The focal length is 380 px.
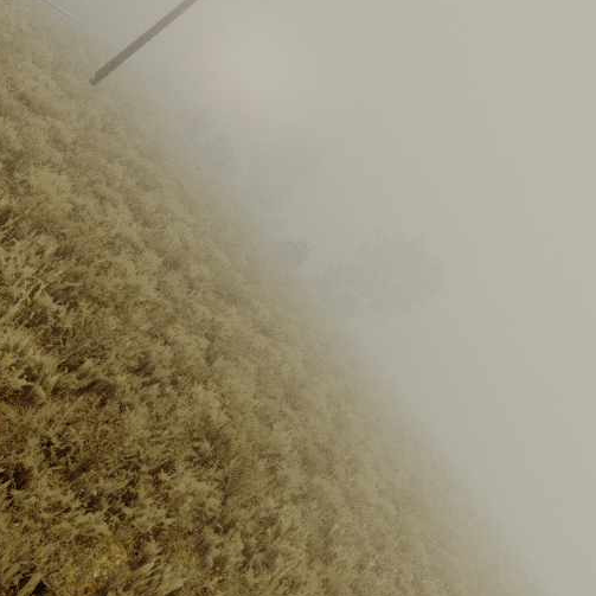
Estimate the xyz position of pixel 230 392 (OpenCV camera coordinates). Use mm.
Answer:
(-1006, 1408, 5861)

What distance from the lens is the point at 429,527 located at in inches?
405

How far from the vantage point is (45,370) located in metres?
3.35

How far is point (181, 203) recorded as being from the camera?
41.7 ft

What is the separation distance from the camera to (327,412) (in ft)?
31.9

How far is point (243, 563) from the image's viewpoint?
4.21 m

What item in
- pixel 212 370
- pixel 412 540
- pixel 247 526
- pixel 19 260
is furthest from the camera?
pixel 412 540

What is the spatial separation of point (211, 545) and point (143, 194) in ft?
23.6

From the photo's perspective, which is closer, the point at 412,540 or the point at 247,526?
the point at 247,526

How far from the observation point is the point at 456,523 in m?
14.7

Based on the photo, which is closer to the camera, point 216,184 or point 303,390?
point 303,390

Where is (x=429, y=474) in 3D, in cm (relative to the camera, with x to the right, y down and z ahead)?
(586, 776, 1695)

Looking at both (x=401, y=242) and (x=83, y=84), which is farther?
(x=401, y=242)

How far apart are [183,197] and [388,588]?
38.5 feet

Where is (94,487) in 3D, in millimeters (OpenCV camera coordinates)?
(-1498, 1388, 2957)

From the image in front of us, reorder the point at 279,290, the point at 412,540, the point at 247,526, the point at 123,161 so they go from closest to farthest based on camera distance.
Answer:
the point at 247,526, the point at 412,540, the point at 123,161, the point at 279,290

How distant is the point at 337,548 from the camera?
17.0ft

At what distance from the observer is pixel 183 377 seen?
16.4 ft

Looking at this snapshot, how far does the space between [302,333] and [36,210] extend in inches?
406

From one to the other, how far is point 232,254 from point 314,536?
33.9 feet

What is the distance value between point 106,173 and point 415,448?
720 inches

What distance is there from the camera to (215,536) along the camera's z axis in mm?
3826
